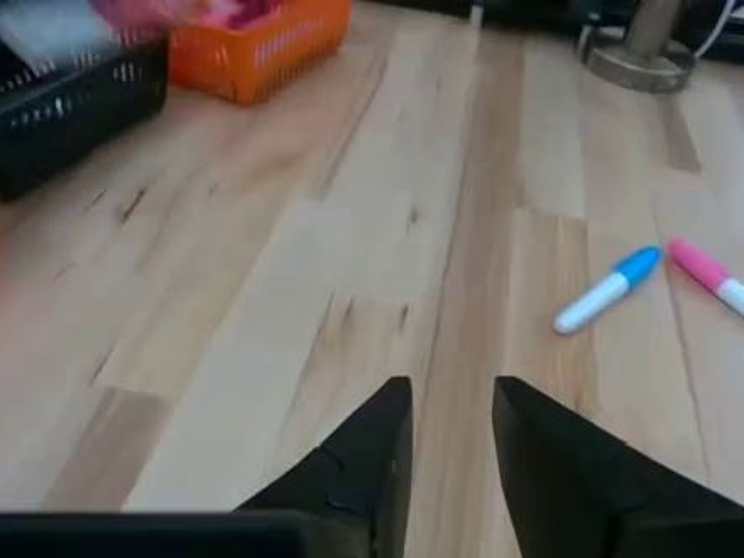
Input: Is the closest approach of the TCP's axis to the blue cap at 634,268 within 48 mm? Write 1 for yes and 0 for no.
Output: 0
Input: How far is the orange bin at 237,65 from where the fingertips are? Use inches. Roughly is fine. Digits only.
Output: 13
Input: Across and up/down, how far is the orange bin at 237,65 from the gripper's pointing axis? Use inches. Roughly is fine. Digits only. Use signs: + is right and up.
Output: -5, 3
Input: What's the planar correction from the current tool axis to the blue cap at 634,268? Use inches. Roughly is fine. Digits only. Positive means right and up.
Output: 4, -1
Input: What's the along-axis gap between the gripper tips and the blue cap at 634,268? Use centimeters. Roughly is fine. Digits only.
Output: 19
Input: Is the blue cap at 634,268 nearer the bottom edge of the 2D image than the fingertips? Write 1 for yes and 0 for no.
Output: 0
